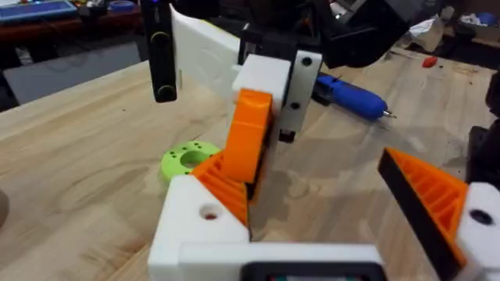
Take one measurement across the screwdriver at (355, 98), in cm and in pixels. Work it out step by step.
Real size ≈ 4.5 cm
Endpoints: (351, 111), (360, 88)
Apparent size = √((360 - 351)² + (111 - 88)²) = 25 px
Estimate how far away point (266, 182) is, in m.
0.395
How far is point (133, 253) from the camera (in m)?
0.303
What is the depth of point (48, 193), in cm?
36.1
